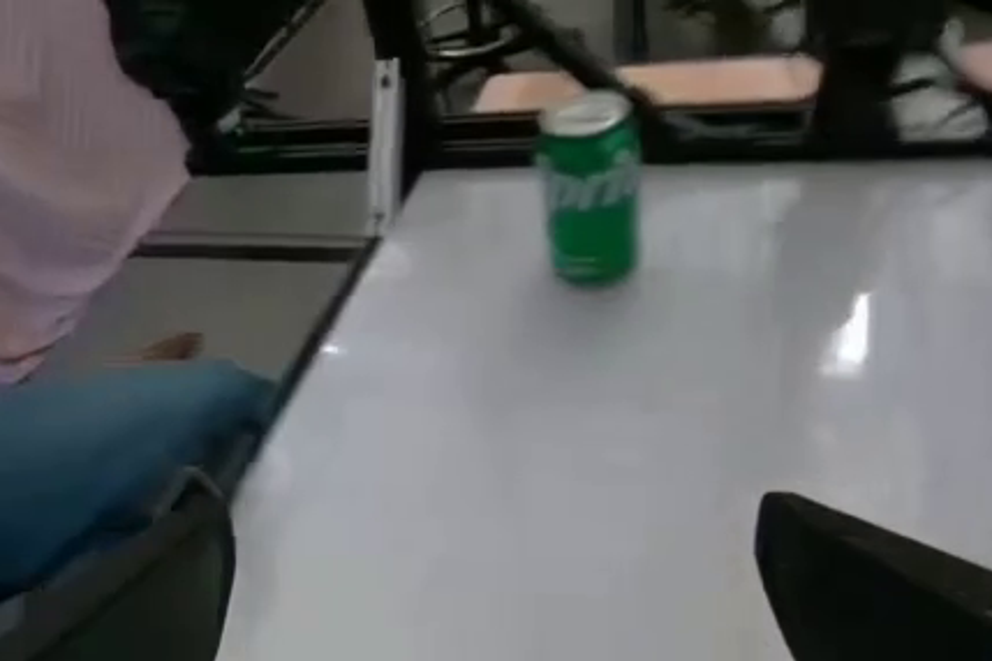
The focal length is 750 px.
Should the hand be moved left or right to match up with the green can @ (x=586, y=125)?

right

How far forward along the approach axis does the green can sit relative to the gripper's fingertips in millimeters? A rough figure will do. Just the number.

417

